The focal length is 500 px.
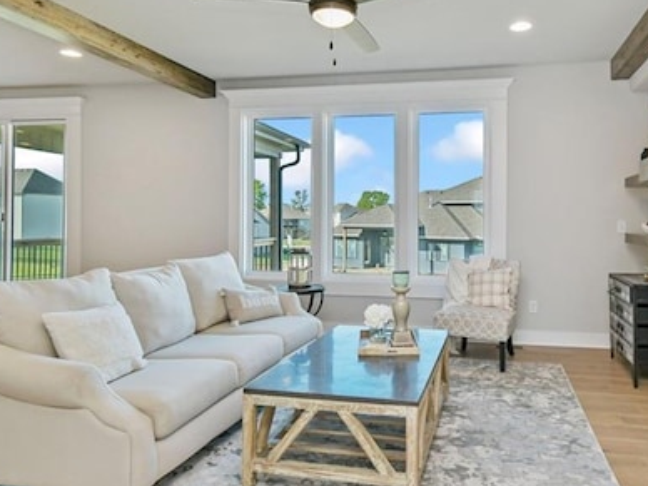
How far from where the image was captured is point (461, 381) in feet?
11.6

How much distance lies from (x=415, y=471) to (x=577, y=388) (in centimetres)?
189

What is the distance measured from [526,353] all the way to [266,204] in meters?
3.08

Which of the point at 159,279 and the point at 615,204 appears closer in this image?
the point at 159,279

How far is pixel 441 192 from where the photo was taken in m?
4.82

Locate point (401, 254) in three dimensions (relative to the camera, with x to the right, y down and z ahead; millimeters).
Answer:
(799, 114, 4946)

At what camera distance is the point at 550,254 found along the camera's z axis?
446cm

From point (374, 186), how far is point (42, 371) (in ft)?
11.5

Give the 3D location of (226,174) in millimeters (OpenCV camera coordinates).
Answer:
(-1000, -741, 5561)

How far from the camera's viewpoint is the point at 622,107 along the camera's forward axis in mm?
4198

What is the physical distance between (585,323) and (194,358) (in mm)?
3461

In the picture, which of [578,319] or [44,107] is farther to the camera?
[44,107]

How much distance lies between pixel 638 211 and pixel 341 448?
3518mm

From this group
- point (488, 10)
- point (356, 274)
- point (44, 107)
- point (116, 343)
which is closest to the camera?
point (116, 343)

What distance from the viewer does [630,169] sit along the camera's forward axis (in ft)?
13.7

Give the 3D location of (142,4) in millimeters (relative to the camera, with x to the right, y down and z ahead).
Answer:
(-1208, -1643, 3615)

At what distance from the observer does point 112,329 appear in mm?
2568

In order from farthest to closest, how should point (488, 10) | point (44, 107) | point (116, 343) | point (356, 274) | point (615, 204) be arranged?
point (44, 107)
point (356, 274)
point (615, 204)
point (488, 10)
point (116, 343)

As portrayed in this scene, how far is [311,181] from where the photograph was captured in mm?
5270

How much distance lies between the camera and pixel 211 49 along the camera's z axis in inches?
178

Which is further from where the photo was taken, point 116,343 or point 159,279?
point 159,279

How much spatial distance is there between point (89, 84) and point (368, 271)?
3.76 m

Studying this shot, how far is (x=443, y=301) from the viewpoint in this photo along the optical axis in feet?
15.7
